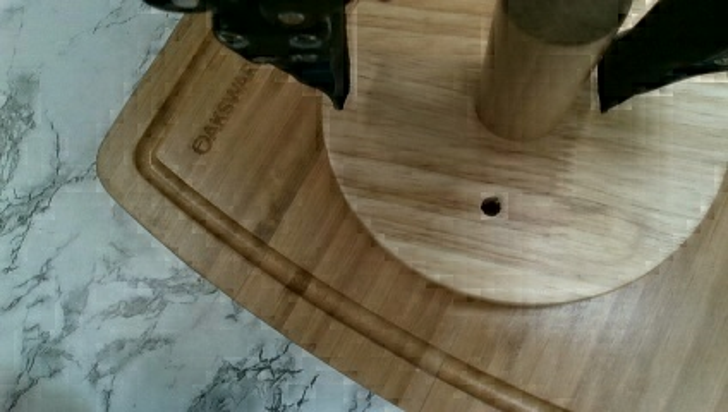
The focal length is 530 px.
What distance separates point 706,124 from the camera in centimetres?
17.9

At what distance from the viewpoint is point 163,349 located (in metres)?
0.225

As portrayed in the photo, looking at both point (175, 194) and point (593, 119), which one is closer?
point (593, 119)

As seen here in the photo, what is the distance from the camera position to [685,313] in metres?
0.190

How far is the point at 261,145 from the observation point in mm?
219

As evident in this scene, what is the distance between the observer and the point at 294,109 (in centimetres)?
22.1

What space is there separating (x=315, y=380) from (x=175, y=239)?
0.080 m

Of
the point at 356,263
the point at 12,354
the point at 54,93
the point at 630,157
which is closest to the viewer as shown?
the point at 630,157

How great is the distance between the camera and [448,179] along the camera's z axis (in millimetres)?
183

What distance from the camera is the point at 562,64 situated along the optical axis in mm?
131

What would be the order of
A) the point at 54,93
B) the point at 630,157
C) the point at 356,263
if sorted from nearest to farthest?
the point at 630,157, the point at 356,263, the point at 54,93

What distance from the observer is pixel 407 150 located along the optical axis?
18.7cm

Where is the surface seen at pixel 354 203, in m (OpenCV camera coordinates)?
(-0.006, 0.001, 0.185)

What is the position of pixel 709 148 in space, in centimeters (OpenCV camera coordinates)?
(11.3, -1.7, 17.7)

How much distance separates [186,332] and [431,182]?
125 mm

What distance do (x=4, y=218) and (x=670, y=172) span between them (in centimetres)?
27.8

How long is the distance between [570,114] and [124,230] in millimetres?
193

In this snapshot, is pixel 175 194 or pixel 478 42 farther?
pixel 175 194

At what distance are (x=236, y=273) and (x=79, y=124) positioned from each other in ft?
0.378

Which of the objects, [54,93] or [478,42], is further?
[54,93]

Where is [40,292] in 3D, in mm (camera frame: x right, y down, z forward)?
(-147, 41, 236)

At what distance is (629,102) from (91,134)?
23.0 centimetres

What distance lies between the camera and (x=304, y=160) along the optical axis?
0.706 ft
